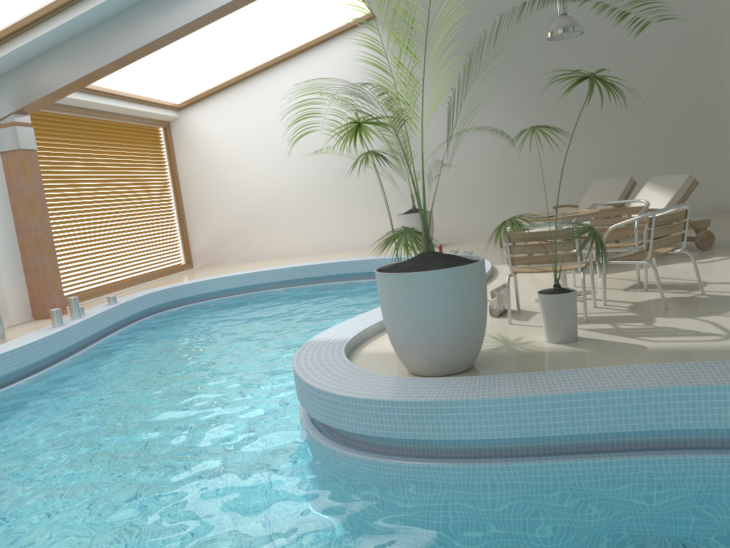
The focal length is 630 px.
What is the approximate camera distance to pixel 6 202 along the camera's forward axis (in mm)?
8059

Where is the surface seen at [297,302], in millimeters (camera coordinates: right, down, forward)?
(-918, 393, 8614)

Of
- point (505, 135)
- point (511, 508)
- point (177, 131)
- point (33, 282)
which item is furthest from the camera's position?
point (177, 131)

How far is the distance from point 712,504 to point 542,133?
2568 mm

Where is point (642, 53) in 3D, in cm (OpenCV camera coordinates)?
(477, -378, 1086)

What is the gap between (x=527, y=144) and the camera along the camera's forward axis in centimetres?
1147

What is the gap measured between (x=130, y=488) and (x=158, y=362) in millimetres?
2941

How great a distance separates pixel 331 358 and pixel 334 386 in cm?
61

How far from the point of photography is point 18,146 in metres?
7.97

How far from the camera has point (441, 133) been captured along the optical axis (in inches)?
463

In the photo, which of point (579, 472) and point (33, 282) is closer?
point (579, 472)

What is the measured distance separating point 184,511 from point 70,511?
2.04 ft

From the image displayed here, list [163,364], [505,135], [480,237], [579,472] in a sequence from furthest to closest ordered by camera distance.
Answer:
[480,237] → [505,135] → [163,364] → [579,472]

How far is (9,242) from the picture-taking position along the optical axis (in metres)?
8.06

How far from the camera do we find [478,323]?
363cm

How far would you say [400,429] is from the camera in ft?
10.4

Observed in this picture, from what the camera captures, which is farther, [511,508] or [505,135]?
[505,135]

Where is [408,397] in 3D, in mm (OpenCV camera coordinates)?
(216, 615, 3163)

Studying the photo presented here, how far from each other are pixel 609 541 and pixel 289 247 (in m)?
10.7

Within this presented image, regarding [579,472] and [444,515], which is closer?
[444,515]

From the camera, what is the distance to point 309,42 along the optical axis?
11859mm

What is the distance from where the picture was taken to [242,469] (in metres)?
3.37

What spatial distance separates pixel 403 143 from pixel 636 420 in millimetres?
8146
